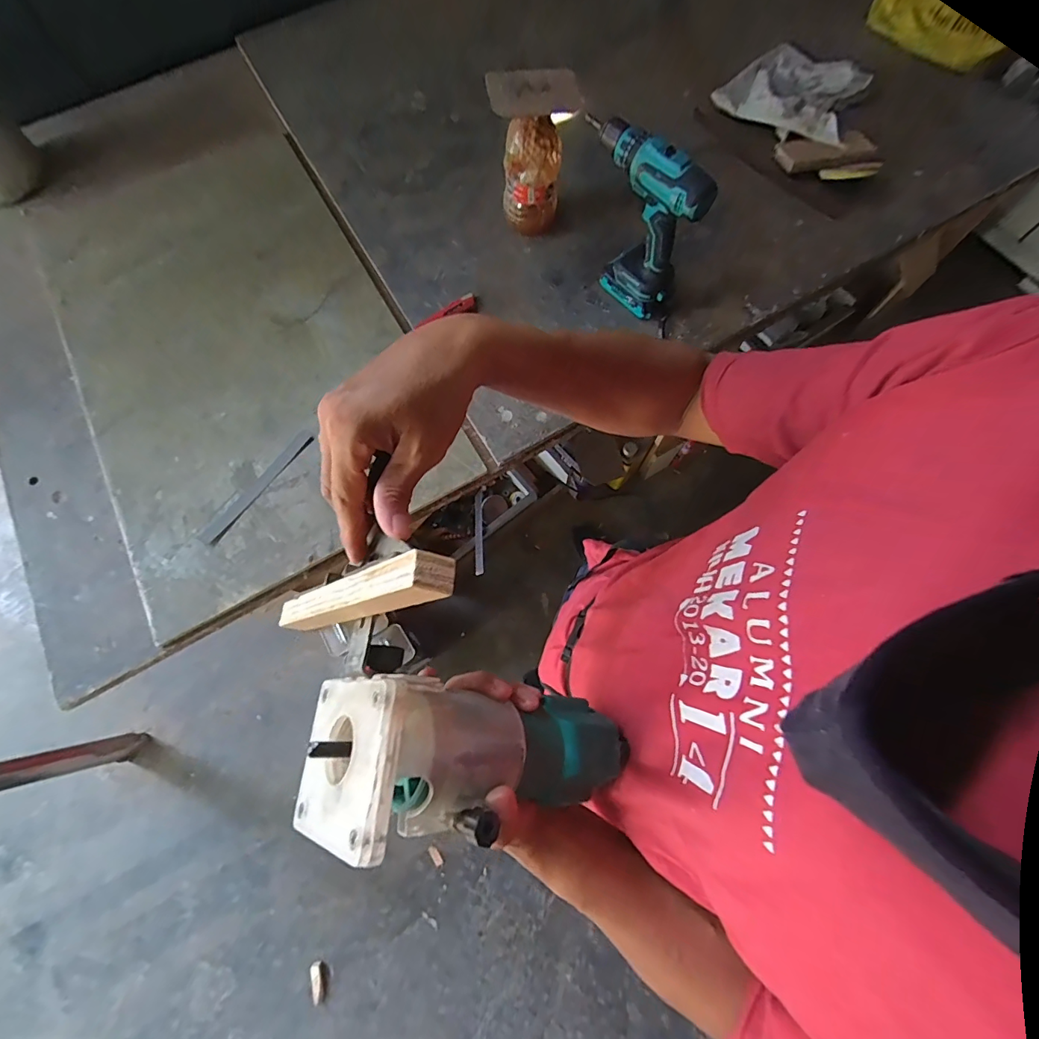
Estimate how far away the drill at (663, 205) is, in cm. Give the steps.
Endpoints: (623, 119), (642, 320)
Real size ≈ 31.3 cm
Size in the image = √((642 − 623)² + (320 − 119)²) = 202 px
Focal length ≈ 460 px
Distance = focal length × real size / size in the image = 460 × 31.3 / 202 = 71.3 cm
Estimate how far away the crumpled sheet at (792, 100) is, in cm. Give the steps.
Endpoints: (715, 89), (839, 144)
Real size ≈ 28.0 cm
Size in the image = √((839 − 715)² + (144 − 89)²) = 136 px
Distance = focal length × real size / size in the image = 460 × 28.0 / 136 = 94.7 cm
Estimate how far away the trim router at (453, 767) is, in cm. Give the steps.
Endpoints: (311, 730), (622, 771)
Real size ≈ 20.6 cm
Size in the image = √((622 − 311)² + (771 − 730)²) = 314 px
Distance = focal length × real size / size in the image = 460 × 20.6 / 314 = 30.2 cm
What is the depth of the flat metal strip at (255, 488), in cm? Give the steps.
Endpoints: (308, 431), (202, 543)
Real size ≈ 23.6 cm
Size in the image = √((308 − 202)² + (543 − 431)²) = 154 px
Distance = focal length × real size / size in the image = 460 × 23.6 / 154 = 70.5 cm
